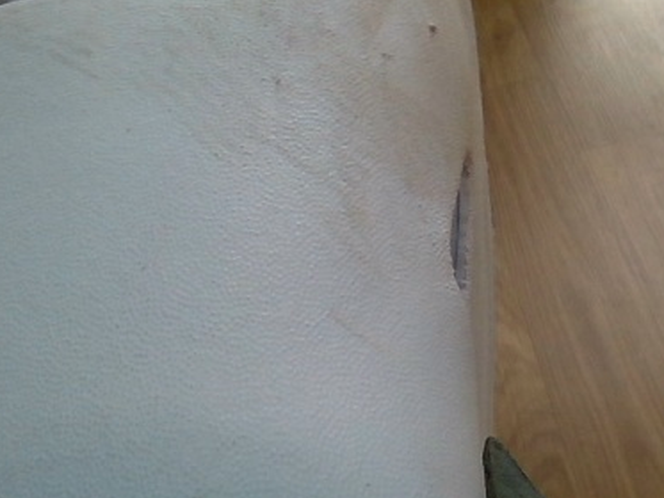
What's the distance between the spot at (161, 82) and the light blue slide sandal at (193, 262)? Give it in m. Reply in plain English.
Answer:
Approximately 0.023 metres.
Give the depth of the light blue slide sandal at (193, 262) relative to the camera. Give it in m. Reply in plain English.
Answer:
Looks like 0.073 metres.
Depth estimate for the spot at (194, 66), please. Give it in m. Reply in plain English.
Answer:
0.083 metres from the camera.
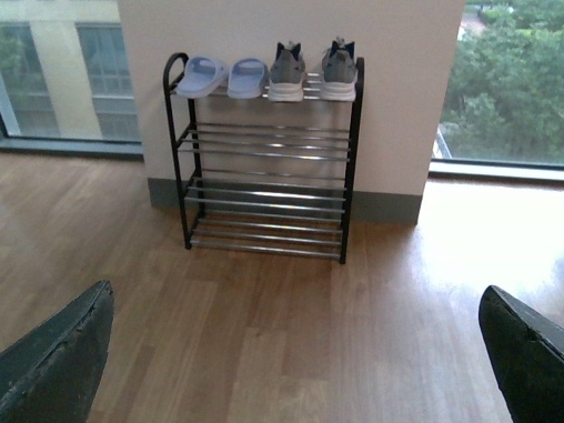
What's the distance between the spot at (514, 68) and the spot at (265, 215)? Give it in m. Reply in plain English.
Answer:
Approximately 0.962 metres.
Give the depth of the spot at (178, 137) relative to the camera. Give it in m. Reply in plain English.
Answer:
Looks like 1.359 metres.
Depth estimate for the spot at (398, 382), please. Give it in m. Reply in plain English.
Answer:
0.985 metres from the camera.
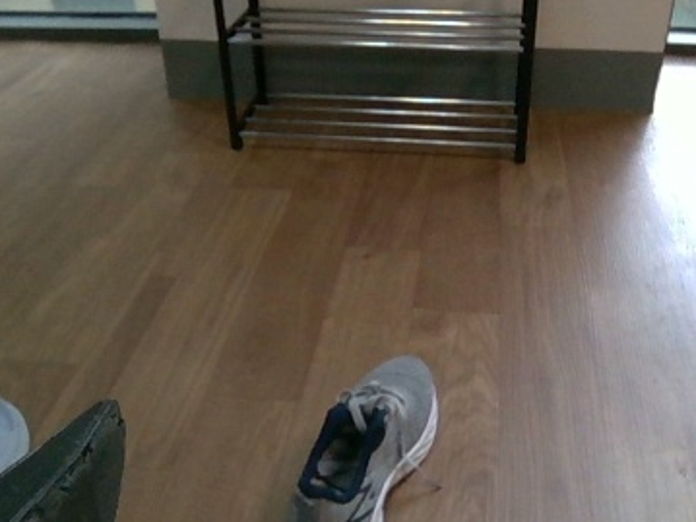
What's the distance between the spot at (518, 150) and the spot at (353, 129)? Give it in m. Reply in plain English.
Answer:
Approximately 0.307 metres.
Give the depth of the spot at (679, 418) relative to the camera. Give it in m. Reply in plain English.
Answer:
Looks like 0.790 metres.
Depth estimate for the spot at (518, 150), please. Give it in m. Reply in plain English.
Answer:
1.294 metres from the camera.
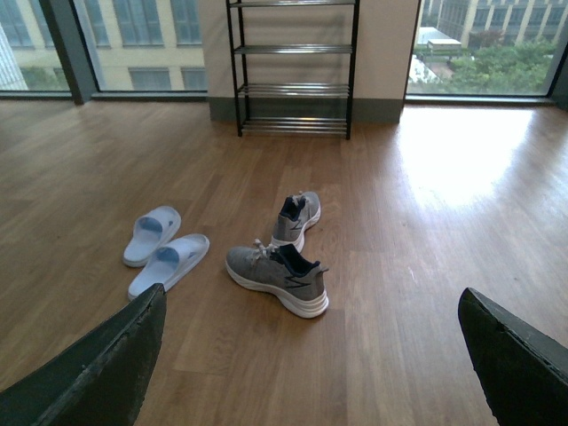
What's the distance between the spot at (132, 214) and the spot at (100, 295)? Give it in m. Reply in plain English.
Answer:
Approximately 0.344 metres.
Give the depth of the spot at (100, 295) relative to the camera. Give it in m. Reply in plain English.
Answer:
Looks like 0.792 metres.
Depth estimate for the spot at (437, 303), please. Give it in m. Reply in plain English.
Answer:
0.761 metres from the camera.
